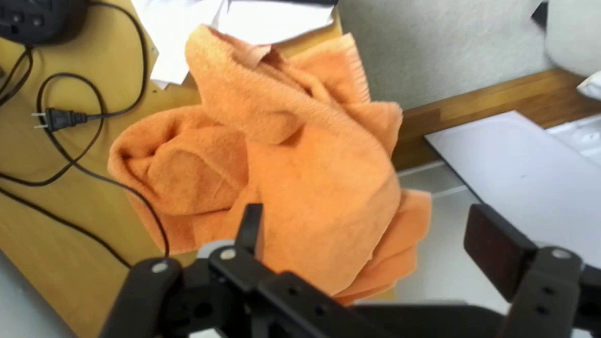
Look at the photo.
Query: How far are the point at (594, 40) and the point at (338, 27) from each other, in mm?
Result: approx. 1041mm
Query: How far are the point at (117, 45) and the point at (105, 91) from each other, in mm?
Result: approx. 53mm
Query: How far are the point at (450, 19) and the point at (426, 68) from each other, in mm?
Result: approx. 160mm
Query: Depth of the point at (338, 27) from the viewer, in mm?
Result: approx. 395mm
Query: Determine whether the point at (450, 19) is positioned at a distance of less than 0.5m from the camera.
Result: no
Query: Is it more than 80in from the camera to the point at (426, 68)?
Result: no
